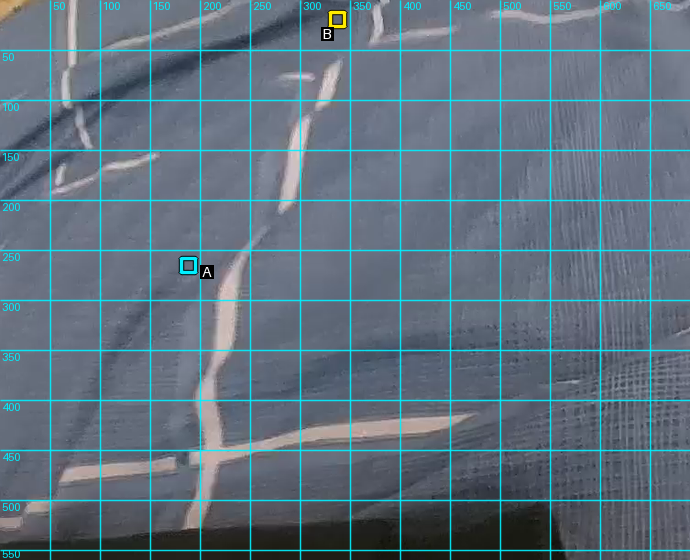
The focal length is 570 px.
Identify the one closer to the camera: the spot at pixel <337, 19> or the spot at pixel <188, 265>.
spot at pixel <188, 265>
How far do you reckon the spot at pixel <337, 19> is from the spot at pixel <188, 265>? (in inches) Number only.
13.0
